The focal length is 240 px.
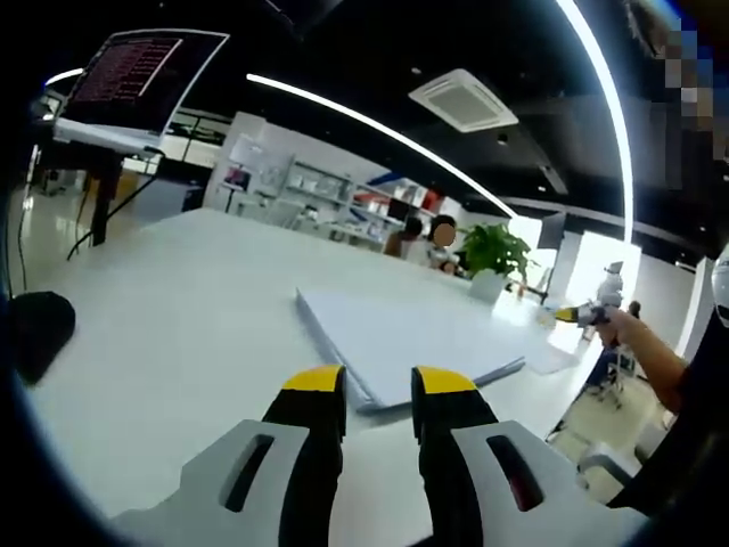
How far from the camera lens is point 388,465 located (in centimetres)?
10.6

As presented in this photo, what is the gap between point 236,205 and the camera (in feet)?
8.825

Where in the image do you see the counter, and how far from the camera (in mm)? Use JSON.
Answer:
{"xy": [171, 308], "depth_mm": 167}

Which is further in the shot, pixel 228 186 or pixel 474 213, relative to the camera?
pixel 474 213

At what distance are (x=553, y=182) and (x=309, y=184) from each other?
4849 millimetres

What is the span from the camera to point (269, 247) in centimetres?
57.2

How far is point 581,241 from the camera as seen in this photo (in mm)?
4082

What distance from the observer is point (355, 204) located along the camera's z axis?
5.485m

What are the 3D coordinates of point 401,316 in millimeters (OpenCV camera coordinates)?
(38, 76, 360)

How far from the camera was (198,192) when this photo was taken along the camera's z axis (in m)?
3.668

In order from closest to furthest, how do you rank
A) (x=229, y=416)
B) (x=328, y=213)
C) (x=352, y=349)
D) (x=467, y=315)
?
(x=229, y=416) → (x=352, y=349) → (x=467, y=315) → (x=328, y=213)

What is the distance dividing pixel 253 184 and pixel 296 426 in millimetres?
5455

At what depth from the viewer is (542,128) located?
207.8 cm

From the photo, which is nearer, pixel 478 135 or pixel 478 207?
pixel 478 135

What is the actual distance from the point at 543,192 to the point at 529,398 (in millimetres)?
5105

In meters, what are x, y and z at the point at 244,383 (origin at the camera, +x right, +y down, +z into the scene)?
(-0.091, 0.080, 0.133)

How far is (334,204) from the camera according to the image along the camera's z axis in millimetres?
5306

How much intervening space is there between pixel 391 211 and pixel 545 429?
4.014 meters
